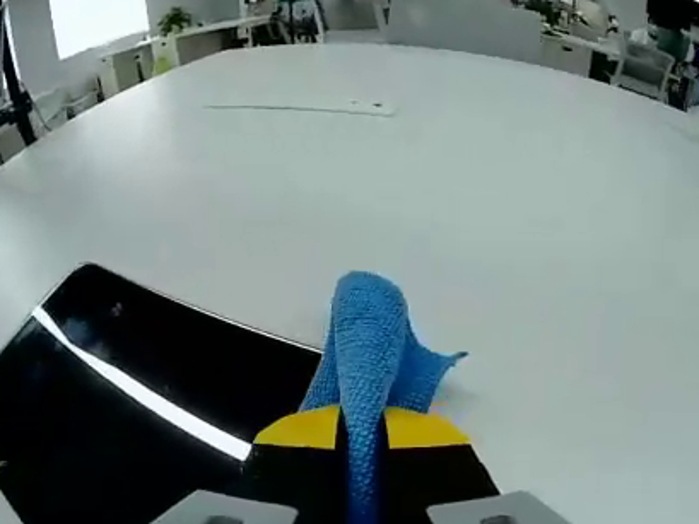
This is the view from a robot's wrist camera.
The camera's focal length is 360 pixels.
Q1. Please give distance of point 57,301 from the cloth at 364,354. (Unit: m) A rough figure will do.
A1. 0.21 meters or so.

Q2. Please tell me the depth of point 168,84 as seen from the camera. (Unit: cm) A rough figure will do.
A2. Close to 69 centimeters.

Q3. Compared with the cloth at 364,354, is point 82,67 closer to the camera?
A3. No.

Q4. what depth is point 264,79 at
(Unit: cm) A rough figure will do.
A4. 59 centimeters, roughly.

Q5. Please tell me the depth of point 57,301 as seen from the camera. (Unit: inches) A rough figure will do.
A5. Its depth is about 7 inches.

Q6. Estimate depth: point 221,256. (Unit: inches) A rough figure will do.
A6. It's roughly 9 inches from the lens.

